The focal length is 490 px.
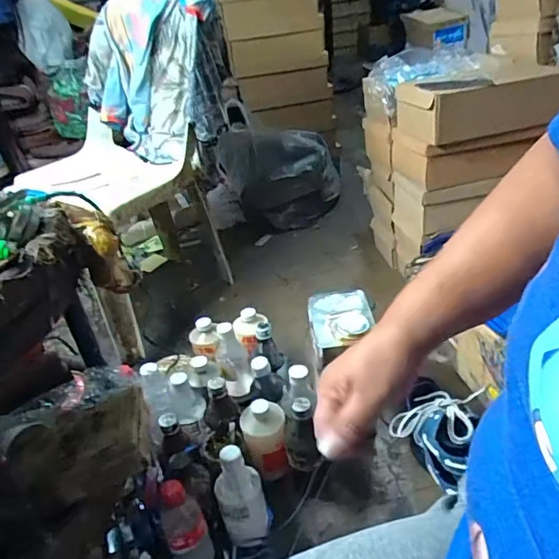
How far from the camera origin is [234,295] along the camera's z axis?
1348 mm

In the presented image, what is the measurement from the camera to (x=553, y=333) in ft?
0.54

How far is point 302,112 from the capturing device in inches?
71.45

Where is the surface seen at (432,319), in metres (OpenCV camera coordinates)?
(0.115, 0.030, 0.365)

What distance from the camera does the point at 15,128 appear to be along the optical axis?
65.13 inches

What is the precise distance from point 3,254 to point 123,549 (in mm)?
468

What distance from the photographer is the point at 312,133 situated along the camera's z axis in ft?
5.48

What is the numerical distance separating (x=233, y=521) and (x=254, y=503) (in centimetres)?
4.8

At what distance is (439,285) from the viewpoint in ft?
1.21

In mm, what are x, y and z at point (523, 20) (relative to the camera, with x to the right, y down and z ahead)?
(558, -592, 1113)

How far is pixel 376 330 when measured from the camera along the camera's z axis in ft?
1.29

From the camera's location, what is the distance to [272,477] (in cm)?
82.9

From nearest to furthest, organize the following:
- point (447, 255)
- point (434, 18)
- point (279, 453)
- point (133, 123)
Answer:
point (447, 255) → point (279, 453) → point (133, 123) → point (434, 18)

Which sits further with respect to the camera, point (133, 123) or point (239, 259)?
point (239, 259)

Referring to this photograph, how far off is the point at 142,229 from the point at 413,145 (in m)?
0.98

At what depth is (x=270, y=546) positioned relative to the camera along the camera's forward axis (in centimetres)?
75.0

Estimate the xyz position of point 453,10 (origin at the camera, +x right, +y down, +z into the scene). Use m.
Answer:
(0.773, -1.192, 2.158)

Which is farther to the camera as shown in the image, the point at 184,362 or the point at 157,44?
the point at 157,44

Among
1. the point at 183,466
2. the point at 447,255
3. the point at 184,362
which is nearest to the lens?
the point at 447,255

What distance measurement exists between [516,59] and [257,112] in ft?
2.90

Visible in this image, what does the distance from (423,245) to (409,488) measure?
0.54 meters

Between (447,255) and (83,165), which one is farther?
(83,165)

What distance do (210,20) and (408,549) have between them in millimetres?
1123
